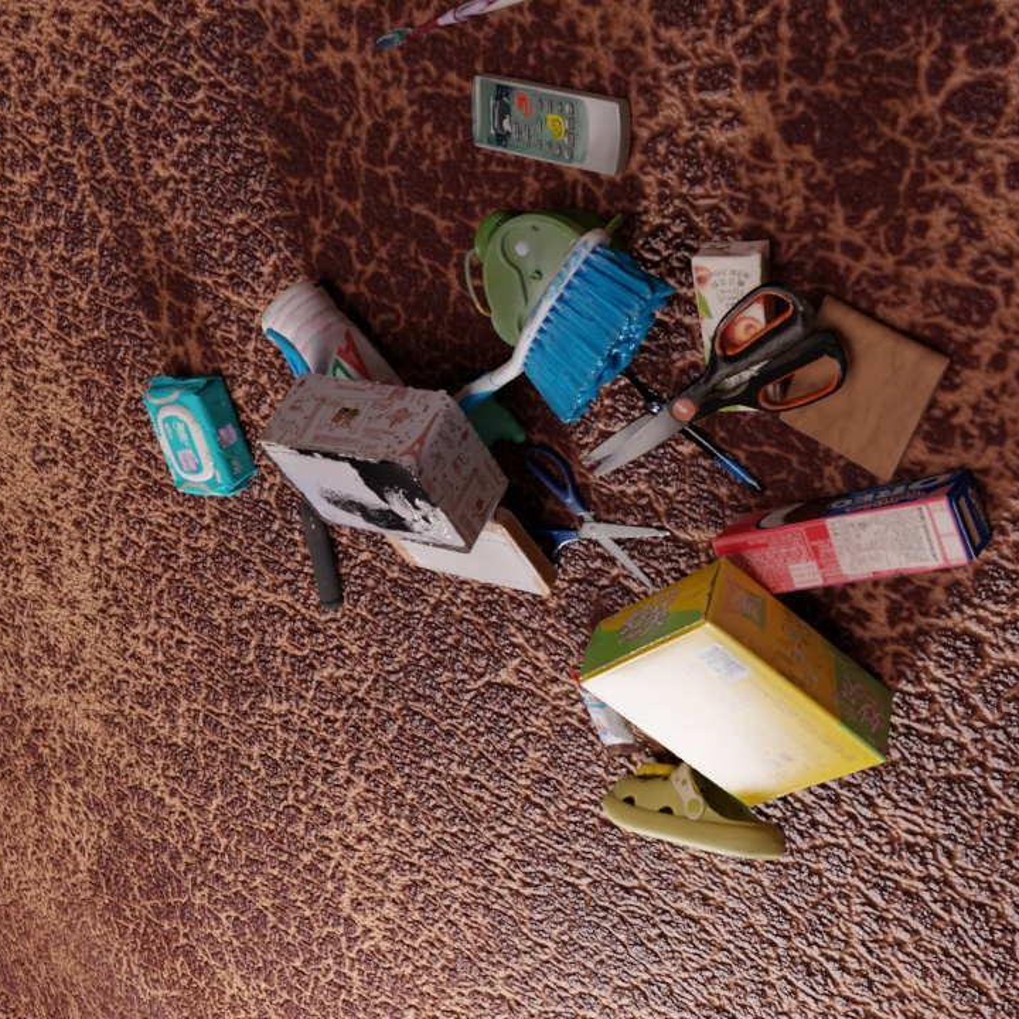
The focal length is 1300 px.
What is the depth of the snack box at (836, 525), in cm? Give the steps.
Edge pixels: (715, 553), (981, 500)
Actual span ≈ 20.7 cm
Span in pixels = sqrt((981 - 715)^2 + (553 - 500)^2) = 271 px
Depth = focal length * actual span / span in pixels = 1300 * 20.7 / 271 = 99.3 cm
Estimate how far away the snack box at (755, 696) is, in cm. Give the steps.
Edge pixels: (634, 603), (849, 774)
Actual span ≈ 22.4 cm
Span in pixels = sqrt((849 - 634)^2 + (774 - 603)^2) = 275 px
Depth = focal length * actual span / span in pixels = 1300 * 22.4 / 275 = 105.9 cm
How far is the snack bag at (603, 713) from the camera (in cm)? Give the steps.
Edge pixels: (577, 682), (639, 743)
Actual span ≈ 8.3 cm
Span in pixels = sqrt((639 - 577)^2 + (743 - 682)^2) = 87 px
Depth = focal length * actual span / span in pixels = 1300 * 8.3 / 87 = 124.0 cm
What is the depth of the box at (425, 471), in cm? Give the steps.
Edge pixels: (260, 439), (555, 579)
Actual span ≈ 28.9 cm
Span in pixels = sqrt((555 - 260)^2 + (579 - 439)^2) = 327 px
Depth = focal length * actual span / span in pixels = 1300 * 28.9 / 327 = 114.9 cm
